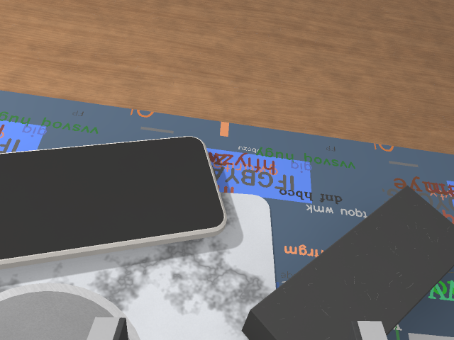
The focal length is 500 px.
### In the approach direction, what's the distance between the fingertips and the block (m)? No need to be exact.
Projected onto the approach axis, the distance from the fingertips to the block comes to 0.10 m.

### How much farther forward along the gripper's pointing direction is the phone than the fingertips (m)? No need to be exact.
The phone lies ahead of the gripper tips, along the gripper axis, by 0.14 m.

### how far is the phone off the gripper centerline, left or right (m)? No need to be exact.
In the left-right direction, the phone is displaced from the claw by 0.09 m left.

